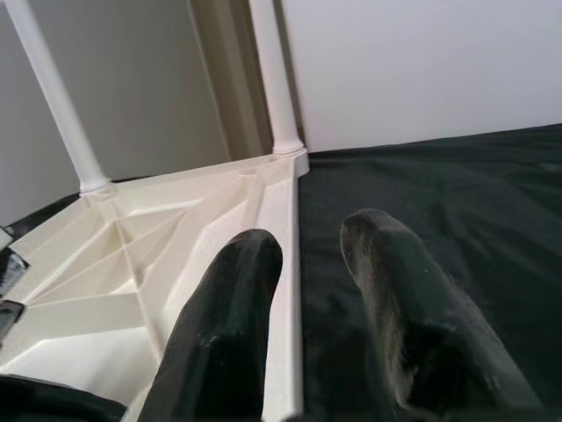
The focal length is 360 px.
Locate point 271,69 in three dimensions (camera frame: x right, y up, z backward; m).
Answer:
(-0.016, 0.209, -0.540)

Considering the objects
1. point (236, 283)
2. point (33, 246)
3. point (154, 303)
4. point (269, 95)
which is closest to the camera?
point (236, 283)

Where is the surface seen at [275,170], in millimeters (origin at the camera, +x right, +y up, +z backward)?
(-11, 55, -548)

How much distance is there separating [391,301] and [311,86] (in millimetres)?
534

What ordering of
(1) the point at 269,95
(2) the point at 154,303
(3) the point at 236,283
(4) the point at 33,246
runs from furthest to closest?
(1) the point at 269,95, (4) the point at 33,246, (2) the point at 154,303, (3) the point at 236,283

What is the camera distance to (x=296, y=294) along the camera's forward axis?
280 millimetres

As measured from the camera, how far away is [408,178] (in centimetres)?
51.7

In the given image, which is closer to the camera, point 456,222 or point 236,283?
point 236,283

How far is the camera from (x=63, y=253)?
1.400ft

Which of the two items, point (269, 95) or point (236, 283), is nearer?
point (236, 283)

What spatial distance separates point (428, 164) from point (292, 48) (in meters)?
0.28

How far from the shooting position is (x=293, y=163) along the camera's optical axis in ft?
1.84

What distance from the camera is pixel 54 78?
22.75 inches

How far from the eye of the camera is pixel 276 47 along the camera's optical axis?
1.742 ft

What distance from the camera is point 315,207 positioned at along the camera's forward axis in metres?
0.48

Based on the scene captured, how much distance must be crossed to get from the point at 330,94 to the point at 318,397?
453 mm

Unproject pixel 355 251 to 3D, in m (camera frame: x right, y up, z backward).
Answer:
(0.019, -0.012, -0.092)

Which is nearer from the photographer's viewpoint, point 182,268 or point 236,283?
point 236,283

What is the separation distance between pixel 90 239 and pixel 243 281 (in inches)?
18.76

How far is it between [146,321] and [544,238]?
1.190 feet

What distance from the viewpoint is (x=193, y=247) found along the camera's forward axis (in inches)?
15.79

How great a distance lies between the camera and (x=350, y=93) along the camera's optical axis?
545mm

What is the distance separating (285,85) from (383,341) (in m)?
0.53
